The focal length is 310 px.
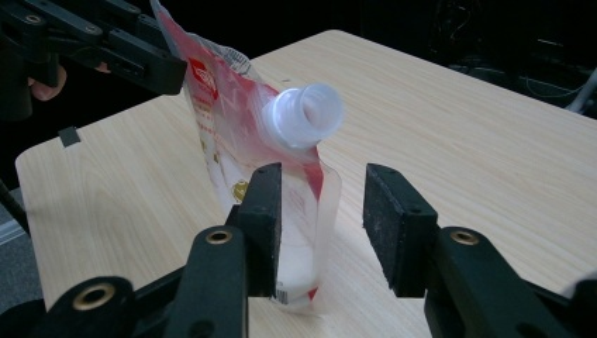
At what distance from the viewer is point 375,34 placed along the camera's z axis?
4.892 ft

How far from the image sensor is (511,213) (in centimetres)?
29.6

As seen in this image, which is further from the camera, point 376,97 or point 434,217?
point 376,97

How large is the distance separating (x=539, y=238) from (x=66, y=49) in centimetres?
37.7

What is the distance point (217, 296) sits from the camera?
52 millimetres

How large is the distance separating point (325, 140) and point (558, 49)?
193.8 centimetres

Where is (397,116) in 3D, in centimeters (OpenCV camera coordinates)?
(13.6, -7.1, 41.8)

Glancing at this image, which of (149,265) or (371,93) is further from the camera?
(371,93)

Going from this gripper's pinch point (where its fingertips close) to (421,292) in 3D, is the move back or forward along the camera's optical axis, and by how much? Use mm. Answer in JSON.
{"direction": "back", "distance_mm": 34}

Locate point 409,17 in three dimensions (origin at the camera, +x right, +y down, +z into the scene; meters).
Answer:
(0.517, -0.703, 1.417)

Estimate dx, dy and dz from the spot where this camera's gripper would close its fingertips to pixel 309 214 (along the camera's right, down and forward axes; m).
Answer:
(-0.003, 0.017, 0.041)

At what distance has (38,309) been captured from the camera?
34.1 centimetres

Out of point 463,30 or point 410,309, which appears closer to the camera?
point 410,309

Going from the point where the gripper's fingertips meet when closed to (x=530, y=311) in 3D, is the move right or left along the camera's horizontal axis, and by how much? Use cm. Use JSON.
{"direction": "right", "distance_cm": 2.9}

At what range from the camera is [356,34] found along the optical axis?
149.8 centimetres

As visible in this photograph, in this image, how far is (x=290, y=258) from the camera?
0.595ft

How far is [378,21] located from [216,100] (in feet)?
4.957

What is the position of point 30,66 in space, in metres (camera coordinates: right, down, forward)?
(-0.163, -0.062, 0.185)

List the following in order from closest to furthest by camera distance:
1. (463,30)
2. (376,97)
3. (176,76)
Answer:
(176,76)
(376,97)
(463,30)

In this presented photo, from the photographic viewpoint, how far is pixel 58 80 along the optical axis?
7.61 inches

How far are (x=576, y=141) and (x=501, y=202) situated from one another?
15.5 centimetres

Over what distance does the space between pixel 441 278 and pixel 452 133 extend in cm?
36.6

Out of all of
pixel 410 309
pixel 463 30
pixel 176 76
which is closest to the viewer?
pixel 176 76

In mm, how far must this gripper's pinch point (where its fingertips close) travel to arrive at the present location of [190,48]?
110

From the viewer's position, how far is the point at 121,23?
18.9 centimetres

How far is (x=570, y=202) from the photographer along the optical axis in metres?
0.302

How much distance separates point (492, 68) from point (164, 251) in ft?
6.320
